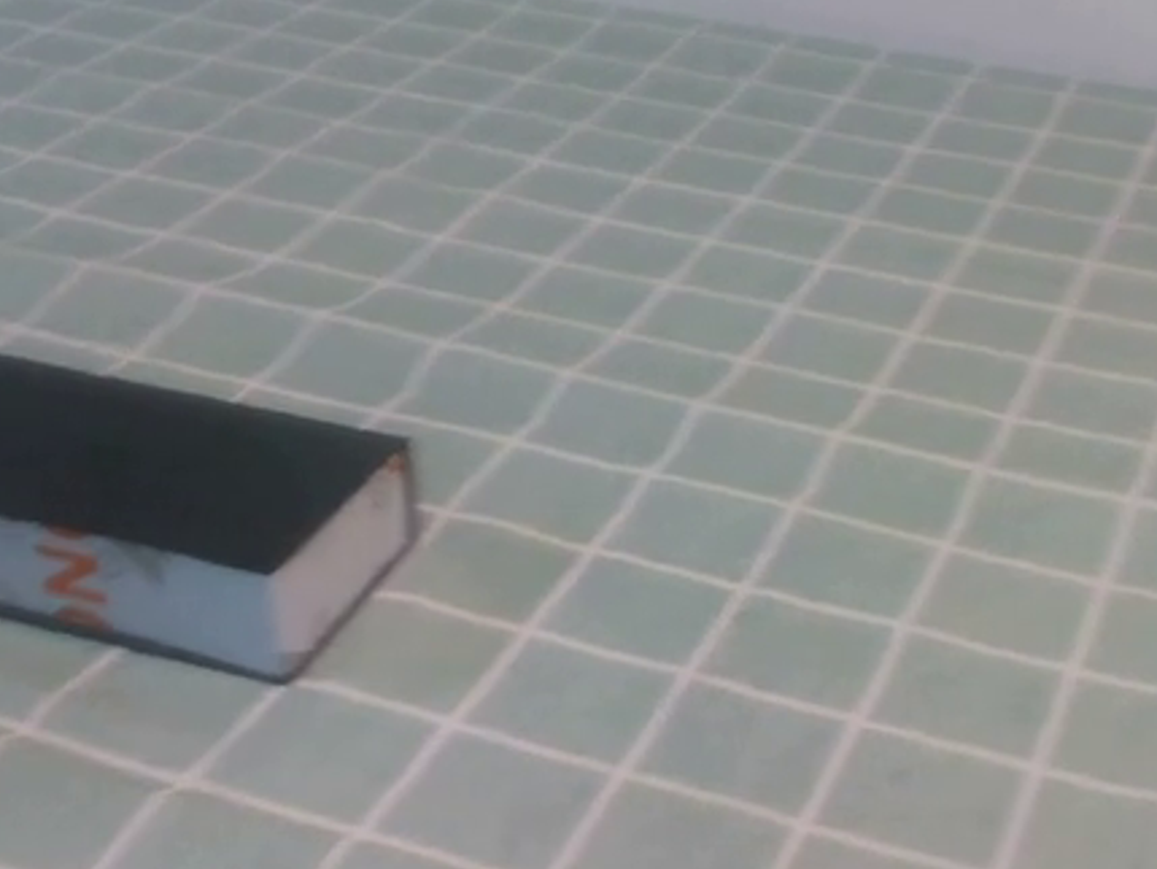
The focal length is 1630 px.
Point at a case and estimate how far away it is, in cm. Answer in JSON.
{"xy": [176, 530], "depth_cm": 42.1}
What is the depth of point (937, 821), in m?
0.419
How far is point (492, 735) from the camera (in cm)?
43.9
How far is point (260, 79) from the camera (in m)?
0.822
